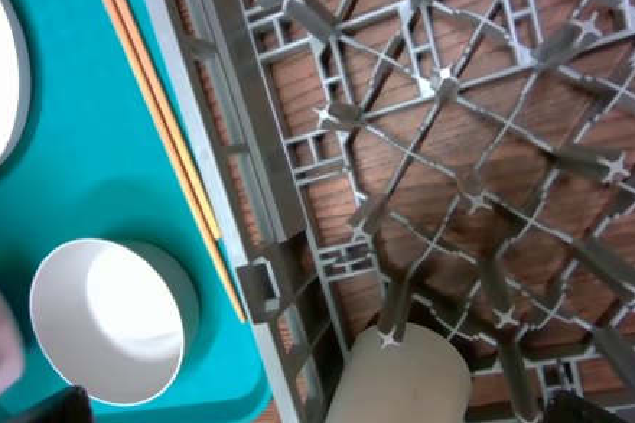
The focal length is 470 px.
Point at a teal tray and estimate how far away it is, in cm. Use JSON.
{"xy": [82, 184], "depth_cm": 34.9}
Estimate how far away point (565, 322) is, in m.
0.28
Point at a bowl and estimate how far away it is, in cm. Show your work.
Pixel: (114, 311)
Endpoints: (114, 241), (114, 403)
Span in pixels = 403 - 241 = 162 px
True span ≈ 11.4 cm
Distance from the camera = focal length · true span / span in pixels = 470 · 11.4 / 162 = 33.1 cm
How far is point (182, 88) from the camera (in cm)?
20.7
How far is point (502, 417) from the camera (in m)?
0.29
